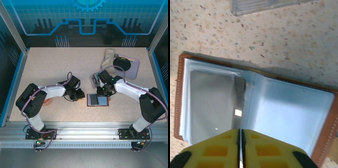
do i go right to grab the pale grey card at (212, 99)? no
The card holder at (286, 114): nearer than 30 millimetres to the end effector's fingertips? no
The pale grey card at (212, 99): how far in front of the fingers, along the direction the hand points? about 49 millimetres
